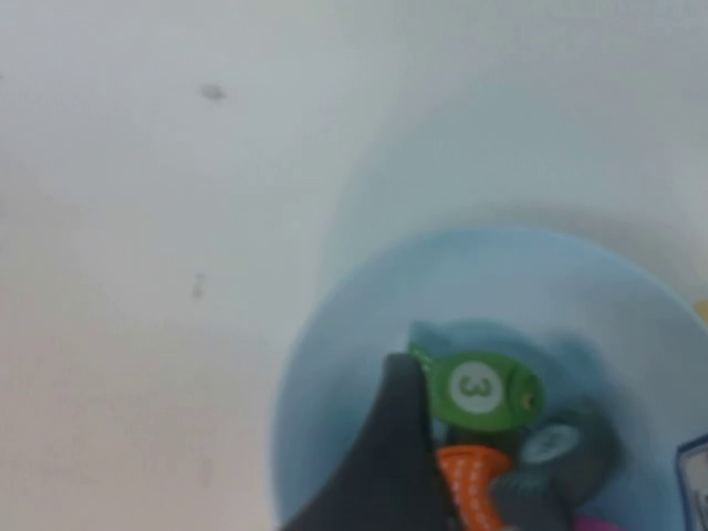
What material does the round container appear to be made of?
The container appears to be made of plastic.
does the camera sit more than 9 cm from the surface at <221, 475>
Yep.
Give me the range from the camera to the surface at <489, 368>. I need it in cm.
Approximately 21 cm.
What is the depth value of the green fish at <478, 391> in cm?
Approximately 21 cm.
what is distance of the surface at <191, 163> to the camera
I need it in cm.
Approximately 26 cm.
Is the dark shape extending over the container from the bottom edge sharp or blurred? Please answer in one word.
Blurred
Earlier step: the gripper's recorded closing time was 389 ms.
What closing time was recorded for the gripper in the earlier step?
389 ms
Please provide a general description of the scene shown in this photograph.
A pale blue round container rests on a light, slightly marked surface. Inside it are several colourful objects, including a green fish-shaped piece bearing a number on a white circle and an orange ridged piece. A dark, blurred shape extends into view from the bottom edge.
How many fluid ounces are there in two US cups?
There are 16 US fluid ounces in two US cups.
